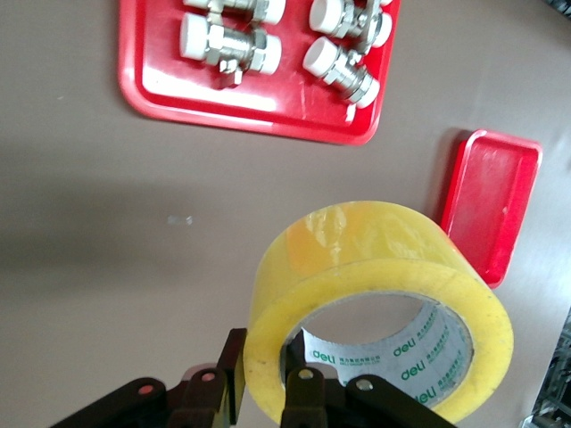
Q: How far does the camera sit from the tape @ (358,258) (inches)? Answer in JSON.
A: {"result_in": 5}
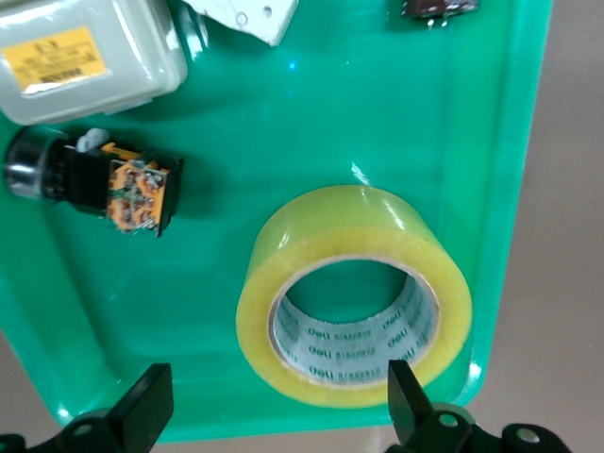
Q: How far does the camera sit from the grey switch box @ (85,57) (inches)? Answer in JSON.
A: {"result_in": 5}
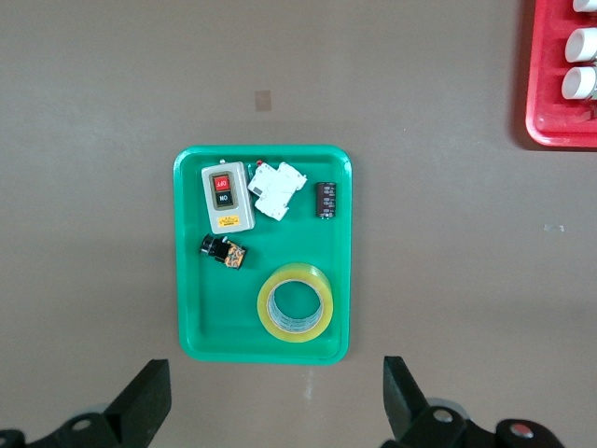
Q: How far does the camera sit from the green tray @ (201,317) (inches)? Answer in JSON.
A: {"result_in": 23}
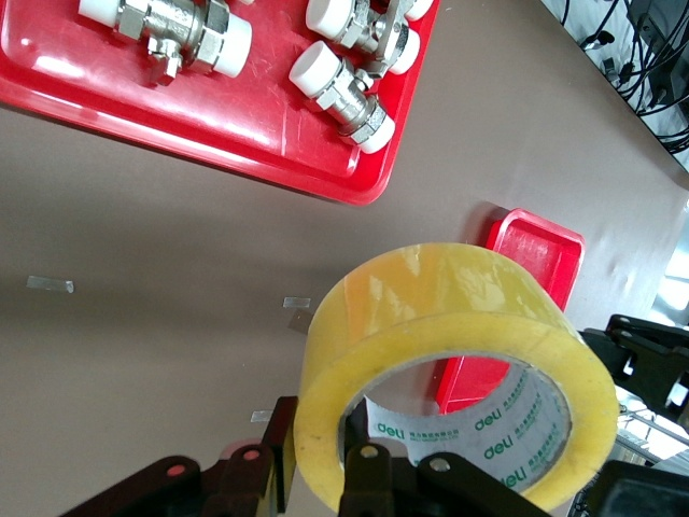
Q: How far does the camera sit from the tape @ (452,324) (inches)? Answer in JSON.
A: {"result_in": 5}
